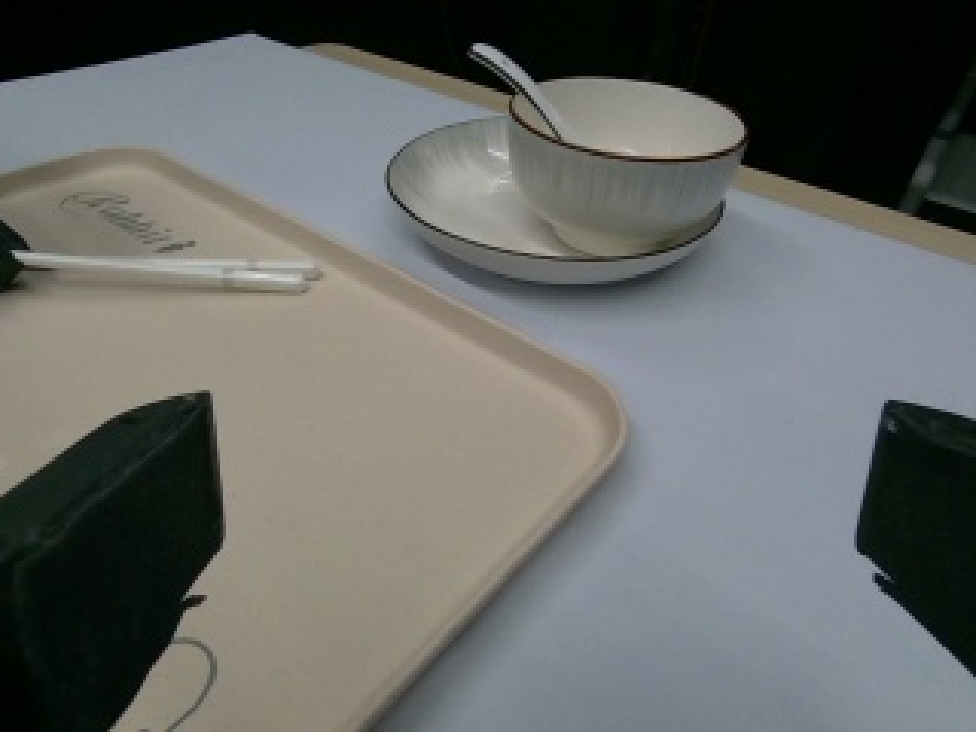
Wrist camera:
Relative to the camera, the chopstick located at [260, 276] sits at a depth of 31 cm.
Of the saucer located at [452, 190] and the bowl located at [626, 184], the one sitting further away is the saucer.
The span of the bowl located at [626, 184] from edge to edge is 10 cm.
